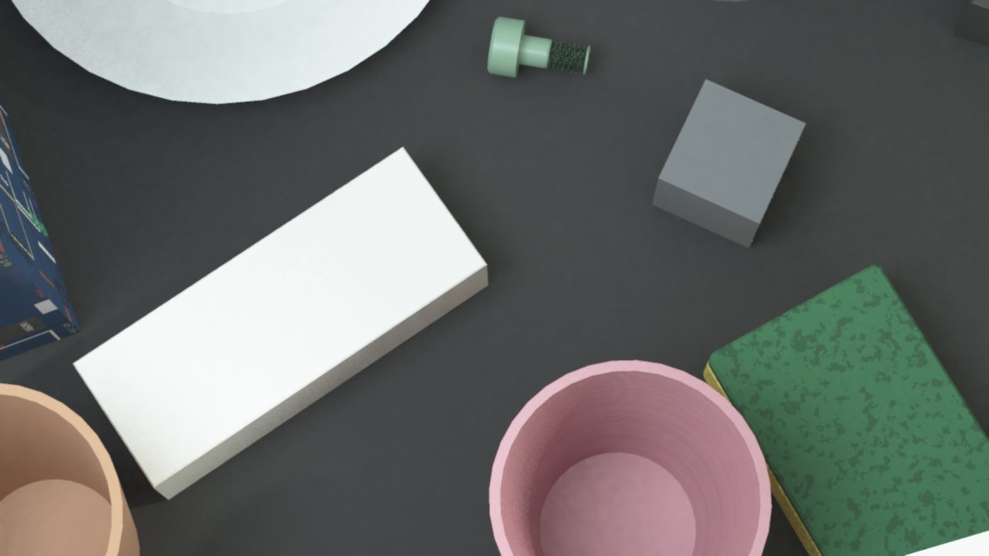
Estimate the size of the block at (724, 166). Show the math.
Physical span ≈ 4.4 cm
Edge pixels: (698, 224), (754, 101)
Apparent span = √((754 − 698)² + (224 − 101)²) = 135 px
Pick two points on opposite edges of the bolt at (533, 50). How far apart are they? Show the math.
Physical span ≈ 3.3 cm
Edge pixels: (491, 44), (588, 60)
Apparent span = √((588 − 491)² + (60 − 44)²) = 98 px
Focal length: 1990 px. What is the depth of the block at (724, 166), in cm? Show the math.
Distance = focal length × physical span ÷ apparent span = 1990 × 4.4 ÷ 135 = 64.9 cm
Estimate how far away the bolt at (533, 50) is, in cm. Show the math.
Distance = focal length × physical span ÷ apparent span = 1990 × 3.3 ÷ 98 = 67.0 cm
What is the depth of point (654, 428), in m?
0.602
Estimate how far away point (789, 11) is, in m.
0.669
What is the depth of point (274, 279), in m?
0.620
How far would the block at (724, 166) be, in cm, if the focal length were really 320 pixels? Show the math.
Distance = focal length × physical span ÷ apparent span = 320 × 4.4 ÷ 135 = 10.4 cm
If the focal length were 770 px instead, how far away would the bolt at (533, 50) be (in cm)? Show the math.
Distance = focal length × physical span ÷ apparent span = 770 × 3.3 ÷ 98 = 25.9 cm
